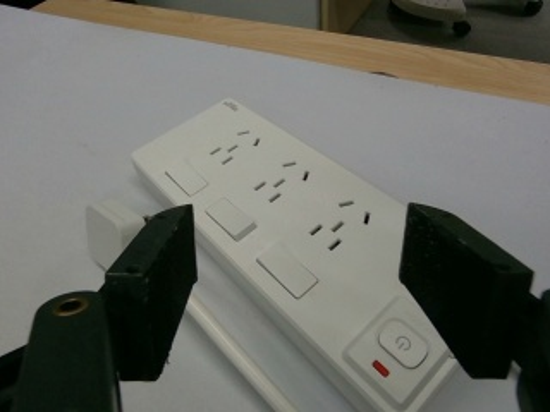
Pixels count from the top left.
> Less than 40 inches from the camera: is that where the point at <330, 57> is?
Yes
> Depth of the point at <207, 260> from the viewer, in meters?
0.21
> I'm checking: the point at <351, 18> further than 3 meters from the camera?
No
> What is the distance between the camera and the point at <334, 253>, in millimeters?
179
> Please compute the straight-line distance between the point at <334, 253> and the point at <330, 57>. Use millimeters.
267
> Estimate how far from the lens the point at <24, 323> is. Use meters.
0.20
